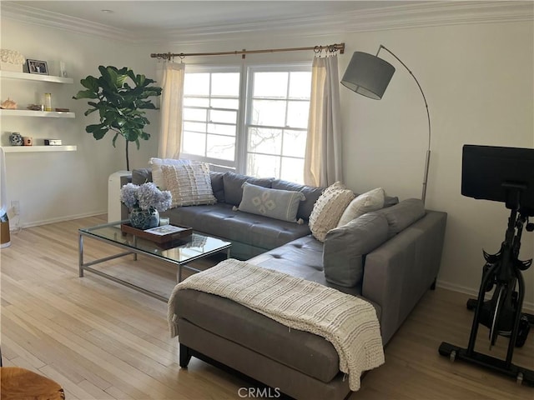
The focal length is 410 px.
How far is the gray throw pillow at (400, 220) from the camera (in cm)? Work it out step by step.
Endpoints: (387, 221), (424, 203)
True span ≈ 28.8 cm
Apparent span = √((424 − 387)² + (221 − 203)²) = 41 px
Depth = focal length × true span / apparent span = 410 × 28.8 / 41 = 288.0 cm
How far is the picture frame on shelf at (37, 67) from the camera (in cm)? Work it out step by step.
Endpoints: (26, 65), (47, 67)
True span ≈ 24.1 cm
Apparent span = √((47 − 26)² + (67 − 65)²) = 21 px
Depth = focal length × true span / apparent span = 410 × 24.1 / 21 = 470.5 cm
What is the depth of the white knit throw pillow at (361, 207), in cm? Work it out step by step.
Endpoints: (338, 221), (385, 200)
True span ≈ 37.3 cm
Apparent span = √((385 − 338)² + (221 − 200)²) = 51 px
Depth = focal length × true span / apparent span = 410 × 37.3 / 51 = 299.9 cm
